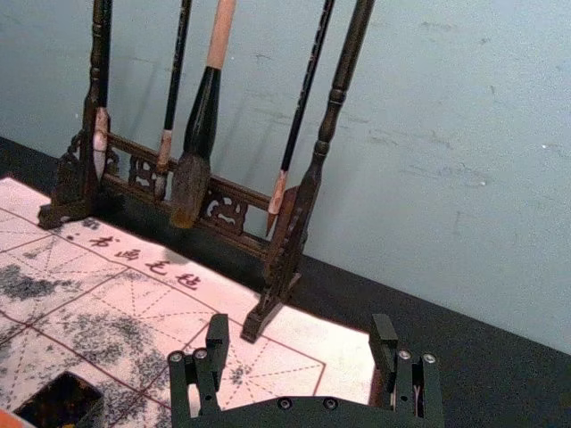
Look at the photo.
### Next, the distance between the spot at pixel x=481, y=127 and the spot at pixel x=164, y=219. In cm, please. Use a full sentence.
Measured point to point, the spot at pixel x=481, y=127 and the spot at pixel x=164, y=219 are 37.8 centimeters apart.

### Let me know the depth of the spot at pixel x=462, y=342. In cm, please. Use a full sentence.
The range from the camera to the spot at pixel x=462, y=342 is 36.0 centimeters.

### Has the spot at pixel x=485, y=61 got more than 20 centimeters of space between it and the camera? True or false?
True.

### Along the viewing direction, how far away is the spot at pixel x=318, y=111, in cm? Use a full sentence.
The spot at pixel x=318, y=111 lies at roughly 40.2 centimeters from the camera.

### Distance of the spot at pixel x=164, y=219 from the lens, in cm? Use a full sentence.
The spot at pixel x=164, y=219 is at a depth of 44.7 centimeters.

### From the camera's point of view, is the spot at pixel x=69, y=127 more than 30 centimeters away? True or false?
True.

